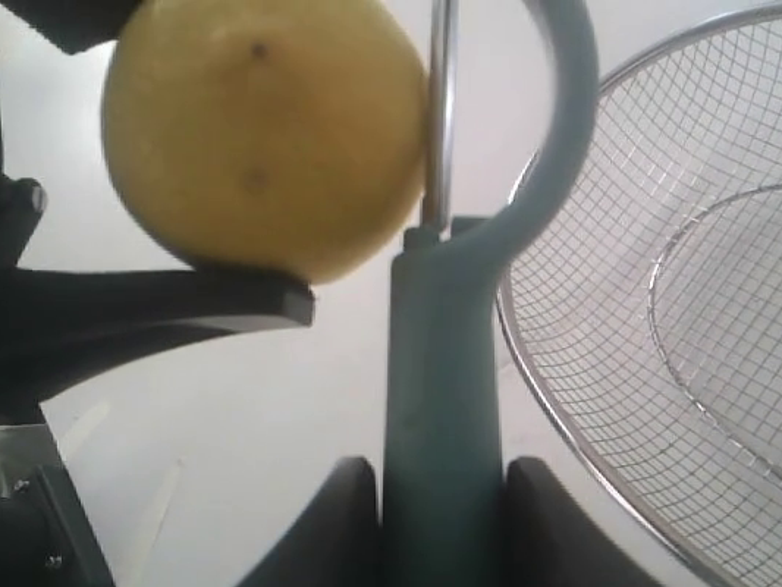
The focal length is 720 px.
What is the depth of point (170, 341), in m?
0.139
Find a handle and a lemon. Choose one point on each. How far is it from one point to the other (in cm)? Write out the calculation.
Handle: pixel (445, 486), depth ≈ 9.9 cm
Lemon: pixel (263, 132), depth ≈ 11.0 cm
Difference across the image ≈ 5.8 cm
Depth difference = 11.0 - 9.9 = 1.1 cm
Distance = √(difference across the image² + depth difference²) = √(5.8² + 1.1²) = 5.9 cm
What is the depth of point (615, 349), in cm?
32.9
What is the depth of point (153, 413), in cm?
47.3
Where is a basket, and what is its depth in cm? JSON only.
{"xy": [725, 369], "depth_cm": 30.1}
